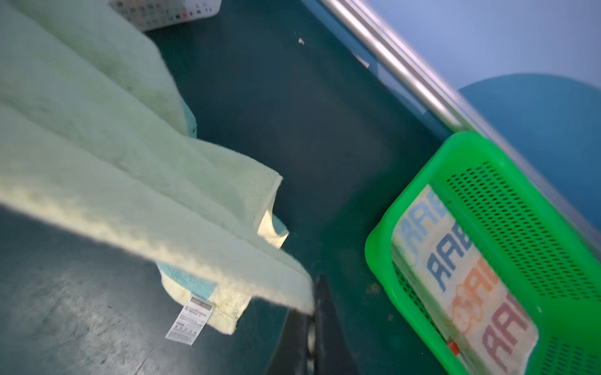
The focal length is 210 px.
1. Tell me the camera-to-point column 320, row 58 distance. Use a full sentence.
The z-distance from the camera to point column 320, row 58 is 0.386 m.
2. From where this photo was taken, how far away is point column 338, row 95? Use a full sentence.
From the lens, point column 338, row 95 is about 0.374 m away.
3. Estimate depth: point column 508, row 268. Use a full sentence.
Looking through the camera, point column 508, row 268 is about 0.355 m away.
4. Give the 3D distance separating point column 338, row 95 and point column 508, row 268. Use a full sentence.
As the crow flies, point column 338, row 95 to point column 508, row 268 is 0.401 m.
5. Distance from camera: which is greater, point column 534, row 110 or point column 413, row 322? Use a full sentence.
Between point column 534, row 110 and point column 413, row 322, the object deeper in the scene is point column 534, row 110.
